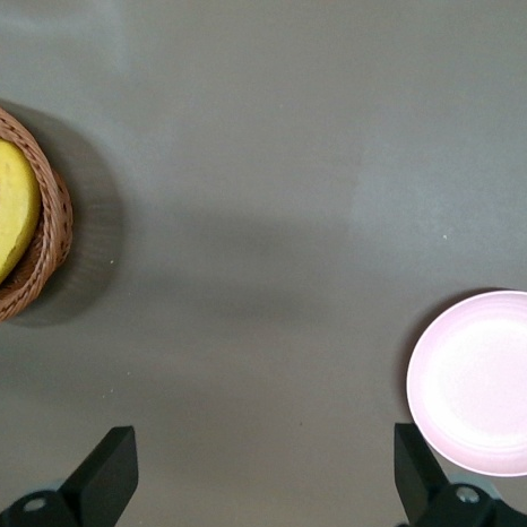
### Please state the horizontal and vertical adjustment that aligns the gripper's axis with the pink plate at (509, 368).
You'd move 24.1cm right and 7.4cm down.

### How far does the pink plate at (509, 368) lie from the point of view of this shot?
The camera is 46.0cm from the pink plate.

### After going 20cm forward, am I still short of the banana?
Yep.

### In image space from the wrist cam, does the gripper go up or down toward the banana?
Up, toward the banana.

